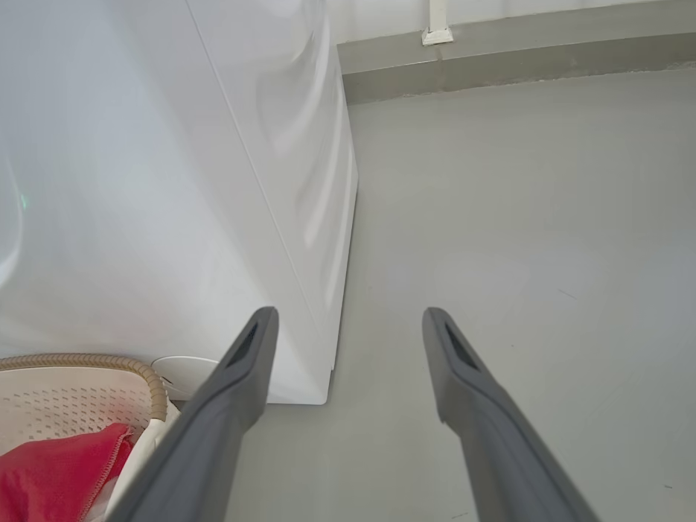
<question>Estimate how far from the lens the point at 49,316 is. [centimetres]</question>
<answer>27.2</answer>
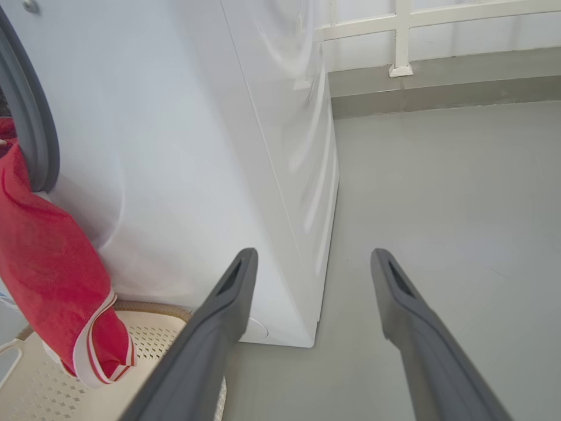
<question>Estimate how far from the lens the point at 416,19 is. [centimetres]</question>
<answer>72.2</answer>
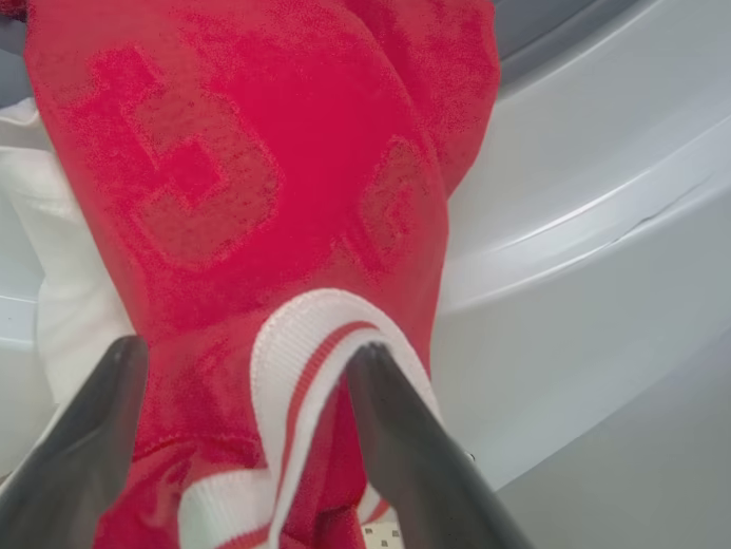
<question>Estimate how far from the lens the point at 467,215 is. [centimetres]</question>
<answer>18.9</answer>
